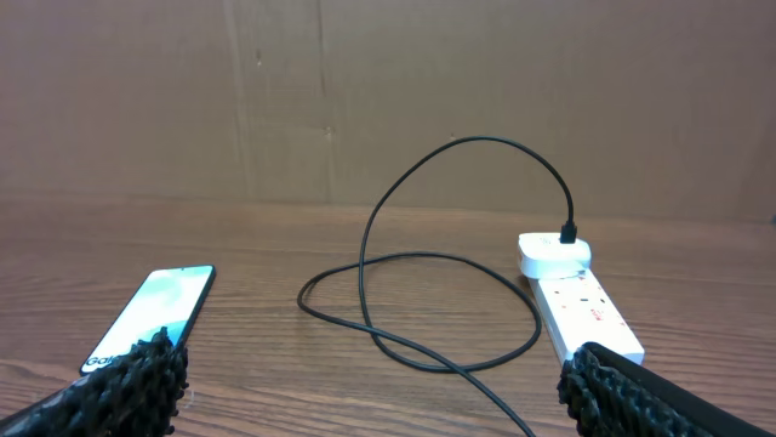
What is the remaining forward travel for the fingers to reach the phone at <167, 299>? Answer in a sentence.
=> The forward distance from the fingertips along the tool axis to the phone at <167, 299> is 26.5 cm.
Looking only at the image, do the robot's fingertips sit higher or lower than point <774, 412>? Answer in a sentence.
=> The robot's fingertips are higher in the image.
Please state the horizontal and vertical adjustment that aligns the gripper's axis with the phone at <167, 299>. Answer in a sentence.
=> The in-plane displacement from the gripper axis to the phone at <167, 299> amounts to 23.0 cm to the left and 17.9 cm down.
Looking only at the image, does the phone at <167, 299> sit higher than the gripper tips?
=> Yes.
